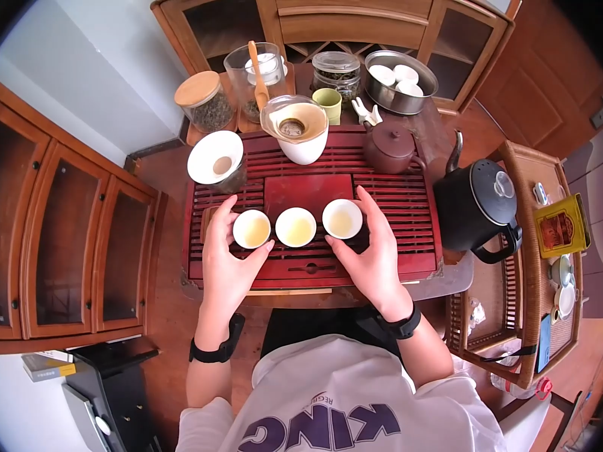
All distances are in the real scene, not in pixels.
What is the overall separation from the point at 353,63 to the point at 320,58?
0.218ft

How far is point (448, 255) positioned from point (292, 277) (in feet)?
0.953

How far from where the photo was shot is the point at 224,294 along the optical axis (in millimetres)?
264

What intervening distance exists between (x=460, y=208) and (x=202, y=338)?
462mm

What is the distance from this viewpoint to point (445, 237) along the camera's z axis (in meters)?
0.365

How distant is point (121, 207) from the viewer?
1.305 metres

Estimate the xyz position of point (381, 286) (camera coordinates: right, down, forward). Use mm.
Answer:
(99, 73, 268)

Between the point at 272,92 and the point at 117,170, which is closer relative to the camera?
the point at 272,92

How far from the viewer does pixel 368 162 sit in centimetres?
35.2

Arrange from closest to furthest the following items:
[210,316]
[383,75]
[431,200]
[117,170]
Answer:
[210,316]
[431,200]
[383,75]
[117,170]

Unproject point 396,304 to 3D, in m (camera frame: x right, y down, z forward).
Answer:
(0.122, 0.099, 0.267)

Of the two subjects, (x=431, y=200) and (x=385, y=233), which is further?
(x=431, y=200)

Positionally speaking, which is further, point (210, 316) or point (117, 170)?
point (117, 170)

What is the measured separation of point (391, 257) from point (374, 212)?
2.31 inches

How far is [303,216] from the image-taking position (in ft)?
1.083

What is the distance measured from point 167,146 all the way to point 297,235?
4.159ft

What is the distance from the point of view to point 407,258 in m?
0.321

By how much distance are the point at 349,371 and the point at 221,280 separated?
23.5 cm

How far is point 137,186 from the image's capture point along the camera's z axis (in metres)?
0.916

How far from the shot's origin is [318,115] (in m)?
0.295

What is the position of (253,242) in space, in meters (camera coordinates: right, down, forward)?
(-0.064, 0.021, 0.305)

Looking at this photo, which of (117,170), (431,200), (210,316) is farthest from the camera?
(117,170)

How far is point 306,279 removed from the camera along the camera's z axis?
1.075ft
